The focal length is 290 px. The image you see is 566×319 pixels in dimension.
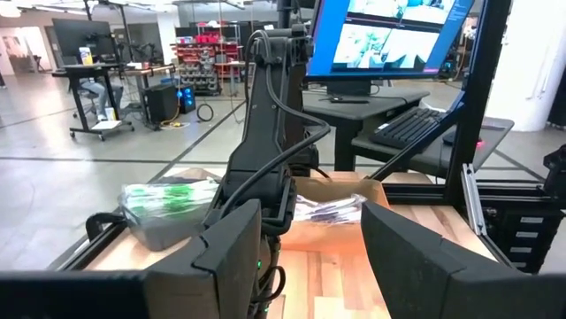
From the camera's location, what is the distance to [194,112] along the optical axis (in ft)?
16.16

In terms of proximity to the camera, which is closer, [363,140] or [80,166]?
[363,140]

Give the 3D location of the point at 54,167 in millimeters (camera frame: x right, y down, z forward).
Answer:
(-2471, 52, 3029)

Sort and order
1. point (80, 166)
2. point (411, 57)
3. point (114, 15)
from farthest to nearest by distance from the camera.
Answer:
point (114, 15)
point (80, 166)
point (411, 57)

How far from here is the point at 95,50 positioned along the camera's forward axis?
3.58 m

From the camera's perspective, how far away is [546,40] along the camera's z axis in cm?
314.1

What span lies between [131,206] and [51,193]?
2.67m

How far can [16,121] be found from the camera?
14.288 feet

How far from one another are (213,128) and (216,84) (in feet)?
5.29

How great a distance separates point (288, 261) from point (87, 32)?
4.23 m

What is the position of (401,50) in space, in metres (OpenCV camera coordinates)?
(0.417, -0.401, 1.021)

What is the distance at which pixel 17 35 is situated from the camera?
14.951 ft

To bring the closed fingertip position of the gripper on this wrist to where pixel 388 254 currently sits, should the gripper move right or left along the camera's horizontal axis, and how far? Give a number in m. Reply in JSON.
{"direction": "right", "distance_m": 0.020}

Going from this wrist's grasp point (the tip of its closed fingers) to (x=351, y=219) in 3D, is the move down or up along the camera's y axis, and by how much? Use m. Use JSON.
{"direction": "down", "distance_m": 0.089}

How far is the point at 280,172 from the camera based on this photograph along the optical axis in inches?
11.88

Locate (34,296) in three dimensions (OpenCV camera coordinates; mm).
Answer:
(-32, 17, 36)

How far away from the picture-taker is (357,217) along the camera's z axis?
0.55 metres

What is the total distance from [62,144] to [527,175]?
518.6 centimetres

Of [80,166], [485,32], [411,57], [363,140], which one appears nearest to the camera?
[485,32]

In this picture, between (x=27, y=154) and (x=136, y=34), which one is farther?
(x=136, y=34)

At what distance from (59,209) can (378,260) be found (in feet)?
9.44

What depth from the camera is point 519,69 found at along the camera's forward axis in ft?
10.92

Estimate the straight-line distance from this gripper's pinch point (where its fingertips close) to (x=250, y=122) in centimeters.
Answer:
23.6

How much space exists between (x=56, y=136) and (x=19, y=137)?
1.446ft

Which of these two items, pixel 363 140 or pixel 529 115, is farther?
pixel 529 115

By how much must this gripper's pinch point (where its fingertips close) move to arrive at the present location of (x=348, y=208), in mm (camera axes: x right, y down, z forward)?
(115, 74, 467)

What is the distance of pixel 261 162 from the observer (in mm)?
308
